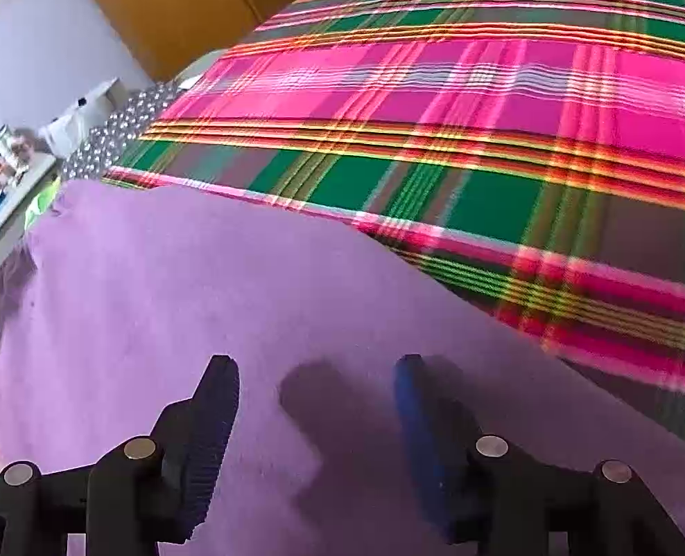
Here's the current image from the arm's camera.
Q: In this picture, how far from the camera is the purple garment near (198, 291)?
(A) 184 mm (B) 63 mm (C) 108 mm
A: A
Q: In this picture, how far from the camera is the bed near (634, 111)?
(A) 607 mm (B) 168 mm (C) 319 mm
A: B
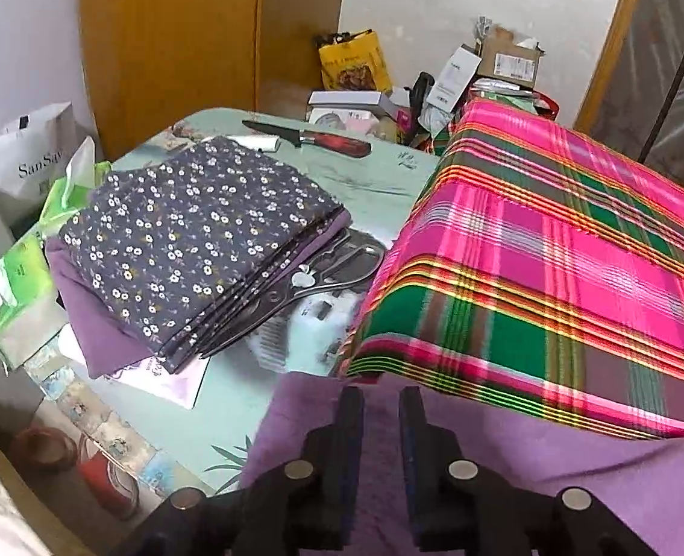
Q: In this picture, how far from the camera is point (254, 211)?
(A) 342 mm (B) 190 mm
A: A
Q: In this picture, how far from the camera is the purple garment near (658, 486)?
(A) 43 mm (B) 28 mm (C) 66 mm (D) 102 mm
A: D
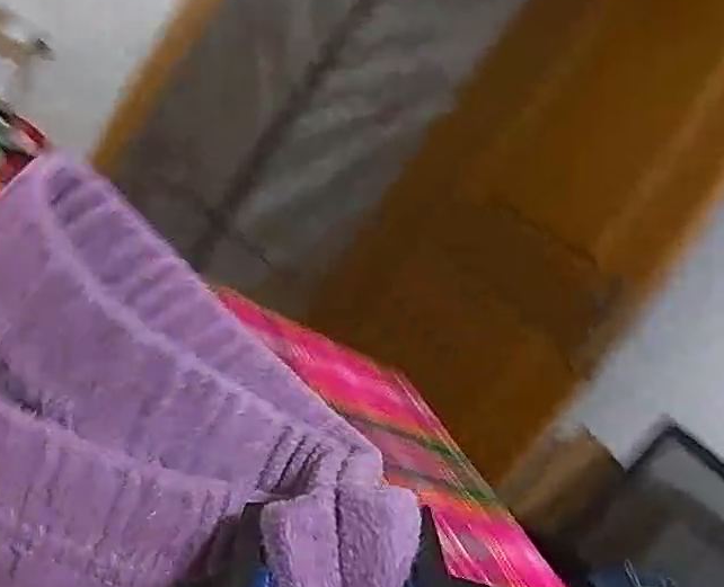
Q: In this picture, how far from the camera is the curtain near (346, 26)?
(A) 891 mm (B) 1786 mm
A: B
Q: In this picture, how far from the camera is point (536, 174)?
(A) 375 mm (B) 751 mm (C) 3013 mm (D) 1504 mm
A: D
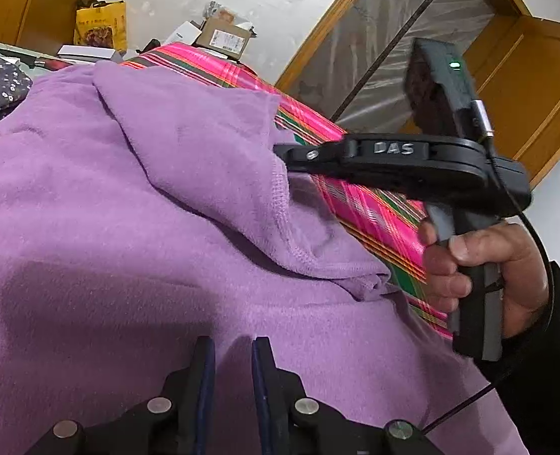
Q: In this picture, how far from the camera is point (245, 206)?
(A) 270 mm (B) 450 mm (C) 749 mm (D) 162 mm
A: D
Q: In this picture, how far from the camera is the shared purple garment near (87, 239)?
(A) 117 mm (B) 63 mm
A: A
